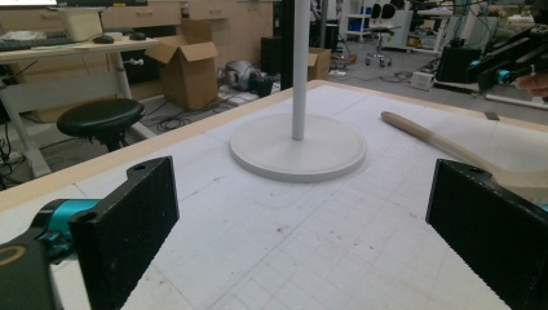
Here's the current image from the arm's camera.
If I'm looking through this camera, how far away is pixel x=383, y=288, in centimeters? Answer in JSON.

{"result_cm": 22.8}

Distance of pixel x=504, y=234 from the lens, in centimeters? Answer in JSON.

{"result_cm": 6.7}

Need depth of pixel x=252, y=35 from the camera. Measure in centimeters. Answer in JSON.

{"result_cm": 312.8}

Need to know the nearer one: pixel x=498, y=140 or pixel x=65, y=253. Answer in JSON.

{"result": "pixel x=65, y=253"}

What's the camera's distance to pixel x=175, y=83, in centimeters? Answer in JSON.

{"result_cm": 228.5}

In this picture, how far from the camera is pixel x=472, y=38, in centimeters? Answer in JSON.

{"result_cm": 308.3}

